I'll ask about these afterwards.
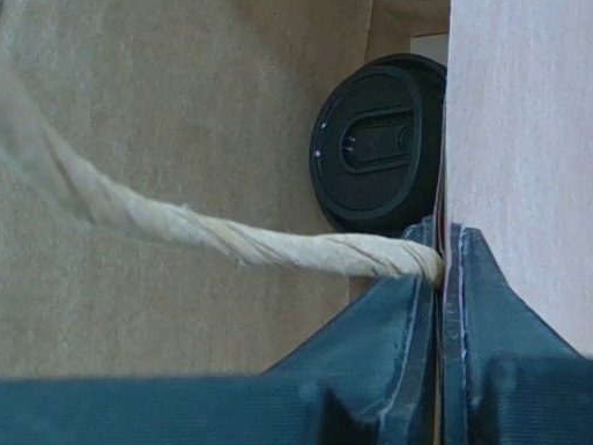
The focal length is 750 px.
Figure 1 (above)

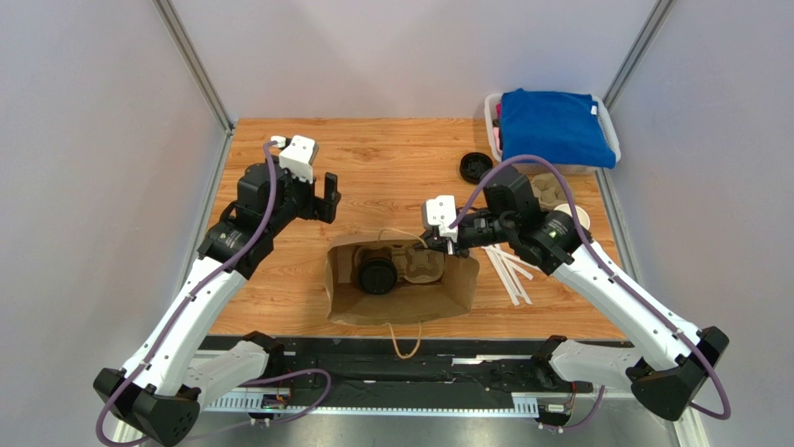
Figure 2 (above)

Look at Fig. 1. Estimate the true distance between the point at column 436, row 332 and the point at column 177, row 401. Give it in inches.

2.6 in

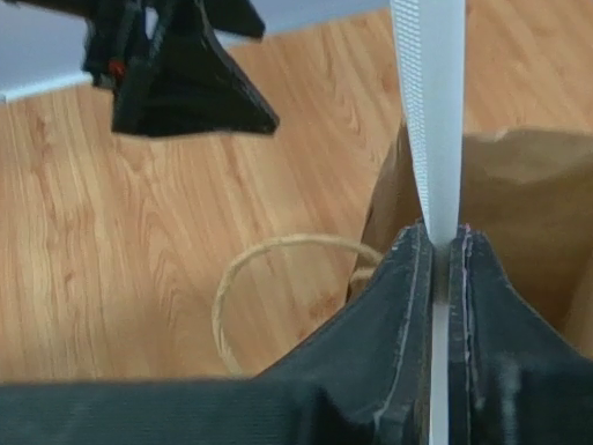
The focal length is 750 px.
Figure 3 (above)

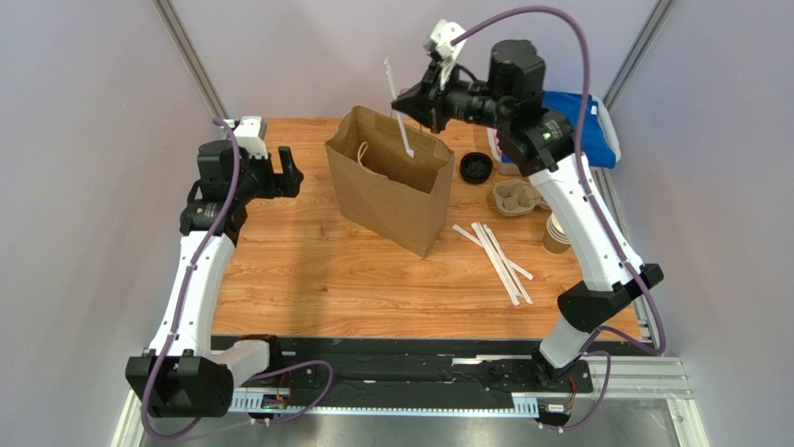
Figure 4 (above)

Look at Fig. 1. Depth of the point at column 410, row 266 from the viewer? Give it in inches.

4.6 in

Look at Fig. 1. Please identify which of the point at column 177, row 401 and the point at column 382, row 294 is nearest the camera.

the point at column 177, row 401

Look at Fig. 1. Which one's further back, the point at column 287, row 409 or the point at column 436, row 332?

the point at column 436, row 332

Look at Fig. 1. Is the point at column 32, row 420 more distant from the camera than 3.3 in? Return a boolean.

false

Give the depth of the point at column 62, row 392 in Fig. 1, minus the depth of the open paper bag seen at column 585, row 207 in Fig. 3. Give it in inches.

-14.4 in

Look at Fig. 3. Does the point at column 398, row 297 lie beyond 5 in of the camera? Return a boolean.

false

